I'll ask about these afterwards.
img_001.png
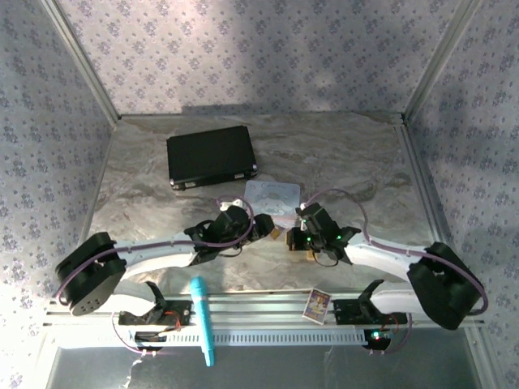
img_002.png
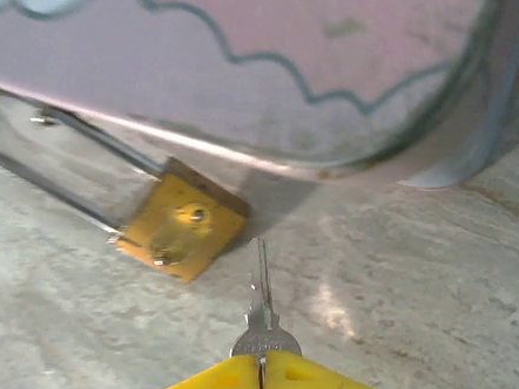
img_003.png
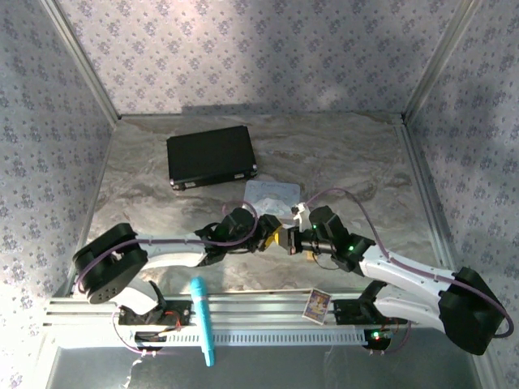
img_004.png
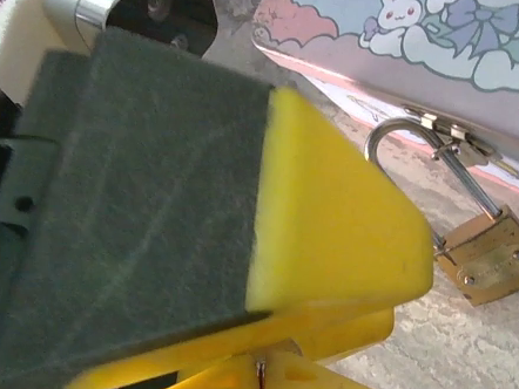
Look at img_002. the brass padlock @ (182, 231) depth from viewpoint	119 millimetres
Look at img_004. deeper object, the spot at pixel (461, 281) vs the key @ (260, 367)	the spot at pixel (461, 281)
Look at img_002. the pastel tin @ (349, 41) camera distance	40 millimetres
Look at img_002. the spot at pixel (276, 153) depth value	44 millimetres
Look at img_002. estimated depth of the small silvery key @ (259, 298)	126 millimetres
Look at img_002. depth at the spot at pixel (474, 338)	101 millimetres
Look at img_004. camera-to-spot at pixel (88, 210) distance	62 millimetres
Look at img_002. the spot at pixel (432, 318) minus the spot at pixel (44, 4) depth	44 millimetres
